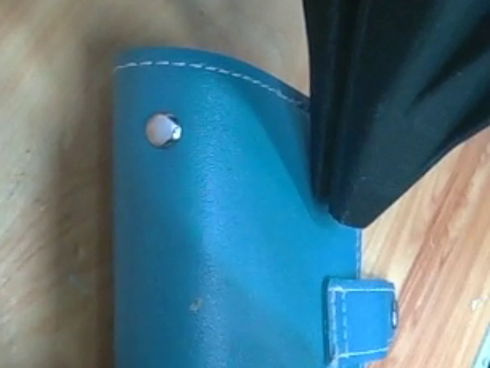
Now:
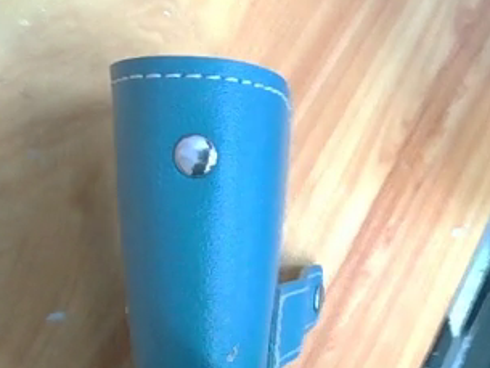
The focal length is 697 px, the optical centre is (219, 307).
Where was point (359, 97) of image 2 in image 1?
hidden
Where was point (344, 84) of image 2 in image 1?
hidden
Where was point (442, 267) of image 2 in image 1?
[461, 341]
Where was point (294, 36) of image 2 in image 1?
hidden
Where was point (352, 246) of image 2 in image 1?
hidden
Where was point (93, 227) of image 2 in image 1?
hidden
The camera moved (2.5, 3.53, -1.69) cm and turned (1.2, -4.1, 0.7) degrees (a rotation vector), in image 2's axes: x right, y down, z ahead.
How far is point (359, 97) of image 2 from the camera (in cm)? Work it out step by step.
Match in image 1: hidden, so can't triangulate
Estimated depth ≈ 24.8 cm
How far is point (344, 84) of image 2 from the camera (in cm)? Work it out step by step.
Match in image 1: hidden, so can't triangulate
Estimated depth ≈ 24.3 cm
